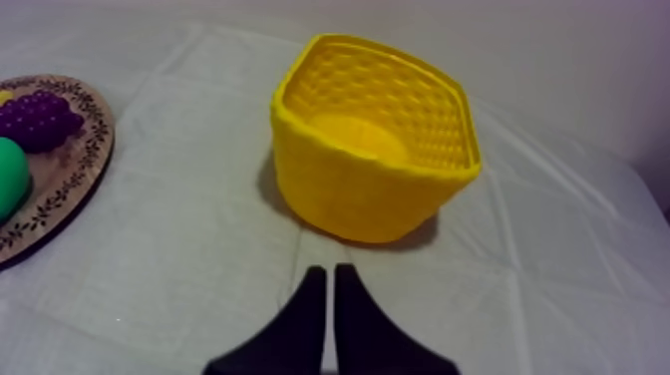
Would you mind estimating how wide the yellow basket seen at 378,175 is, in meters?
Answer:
About 0.159 m across.
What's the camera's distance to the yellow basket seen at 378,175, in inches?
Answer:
It's roughly 10.8 in from the lens.
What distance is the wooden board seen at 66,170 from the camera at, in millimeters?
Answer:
The camera is 296 mm from the wooden board seen at 66,170.
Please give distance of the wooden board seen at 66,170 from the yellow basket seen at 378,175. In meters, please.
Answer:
Roughly 0.288 m in a straight line.
